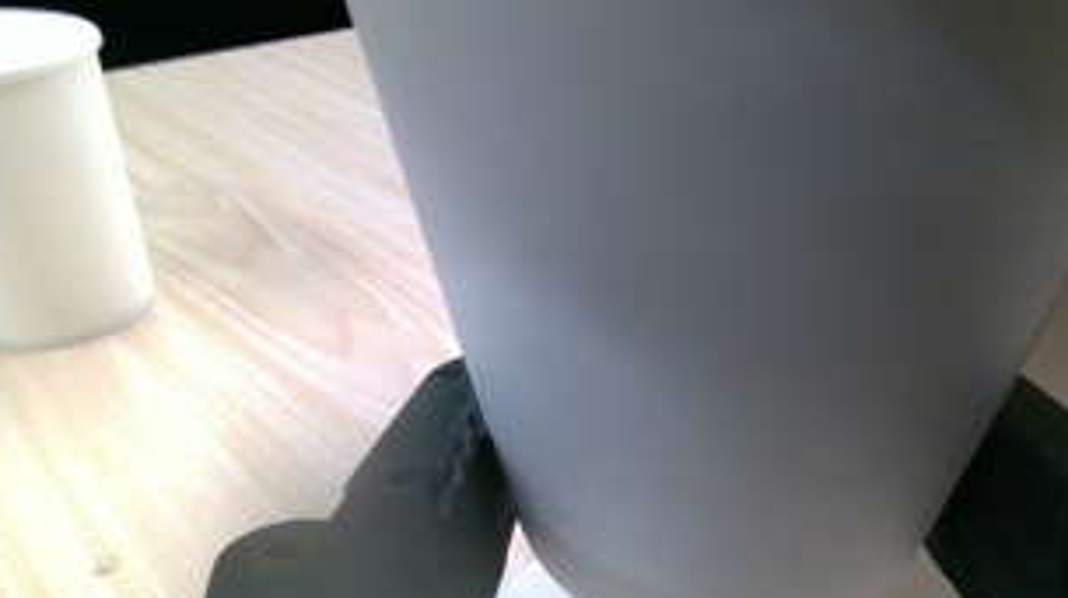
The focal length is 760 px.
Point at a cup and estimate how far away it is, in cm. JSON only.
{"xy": [19, 173], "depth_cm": 22.0}
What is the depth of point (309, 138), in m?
0.411
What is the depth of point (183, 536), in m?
0.193
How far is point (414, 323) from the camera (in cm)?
27.3
